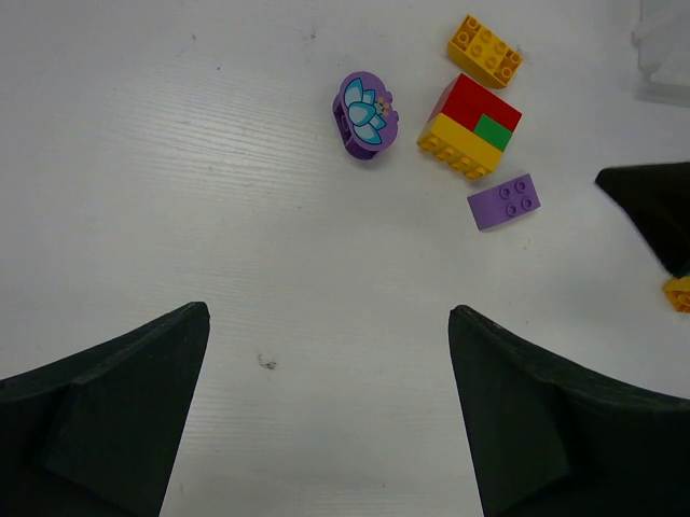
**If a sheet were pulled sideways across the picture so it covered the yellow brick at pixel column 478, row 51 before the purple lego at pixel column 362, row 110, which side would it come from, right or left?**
right

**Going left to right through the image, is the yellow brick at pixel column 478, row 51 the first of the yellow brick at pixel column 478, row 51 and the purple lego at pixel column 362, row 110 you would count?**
no

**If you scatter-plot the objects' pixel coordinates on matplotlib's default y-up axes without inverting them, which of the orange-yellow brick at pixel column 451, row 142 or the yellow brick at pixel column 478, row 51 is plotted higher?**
the orange-yellow brick

